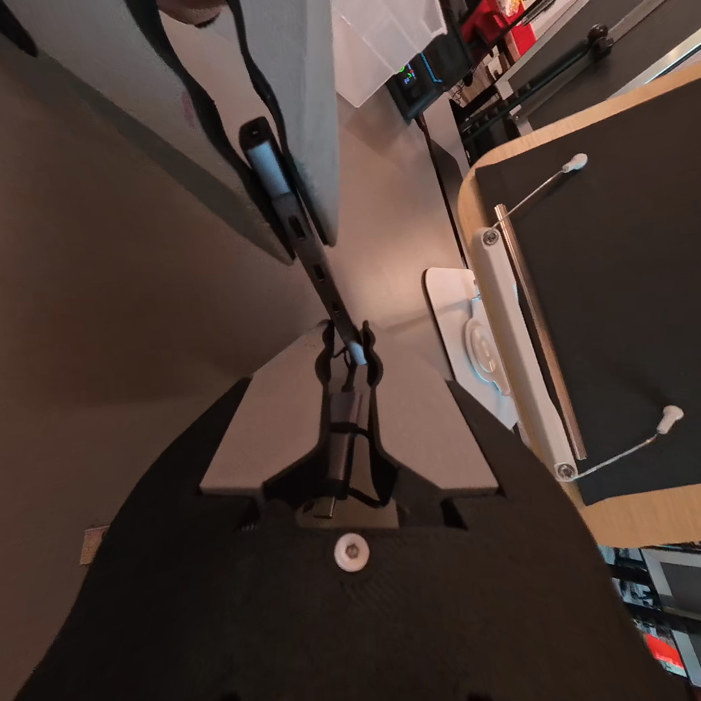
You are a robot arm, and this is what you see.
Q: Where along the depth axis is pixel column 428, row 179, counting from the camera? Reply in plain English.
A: It's about 16.4 inches away.
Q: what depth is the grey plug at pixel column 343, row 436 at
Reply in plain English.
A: 5.5 inches.
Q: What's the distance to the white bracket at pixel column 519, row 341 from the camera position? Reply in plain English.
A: Roughly 9.0 inches from the viewpoint.
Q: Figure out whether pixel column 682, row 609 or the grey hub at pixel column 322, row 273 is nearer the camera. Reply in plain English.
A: That's the grey hub at pixel column 322, row 273.
